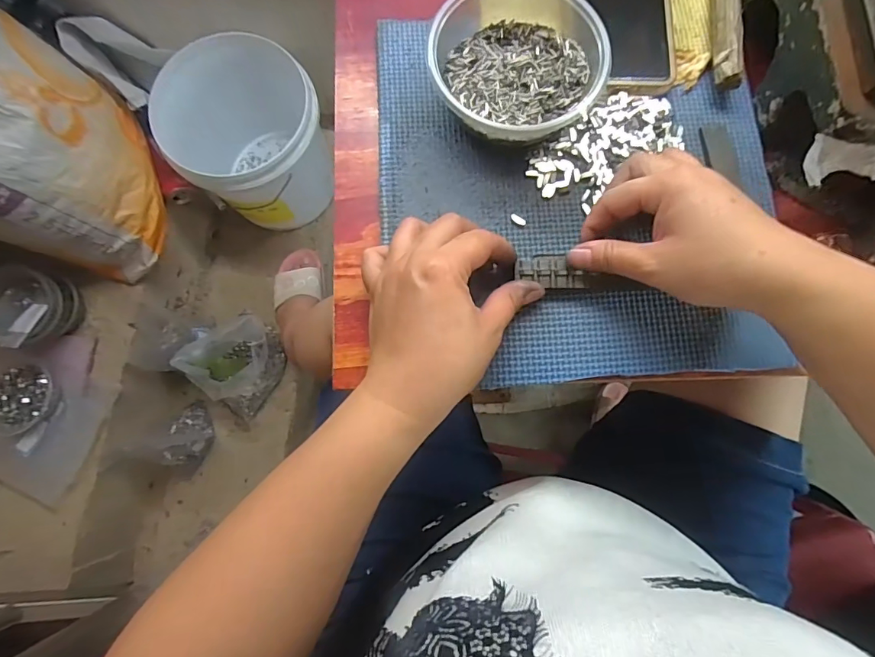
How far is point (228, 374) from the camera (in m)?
0.803
